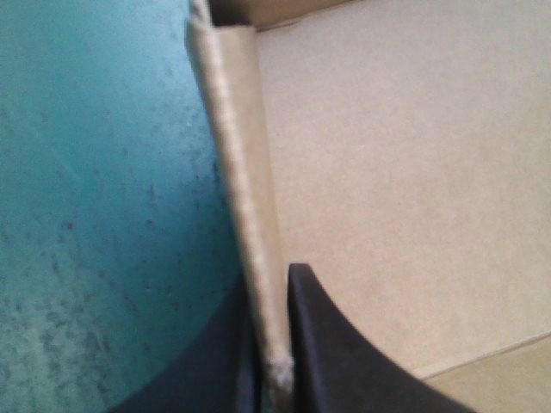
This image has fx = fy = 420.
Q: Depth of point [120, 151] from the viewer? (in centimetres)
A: Approximately 19.5 centimetres.
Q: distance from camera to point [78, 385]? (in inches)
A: Approximately 7.6 inches.
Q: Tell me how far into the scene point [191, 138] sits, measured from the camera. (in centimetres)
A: Approximately 19.8 centimetres.
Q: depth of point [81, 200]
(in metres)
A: Approximately 0.193 metres.
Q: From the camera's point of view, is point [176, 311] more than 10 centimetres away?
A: Yes.
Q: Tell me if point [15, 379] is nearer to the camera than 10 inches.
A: Yes.
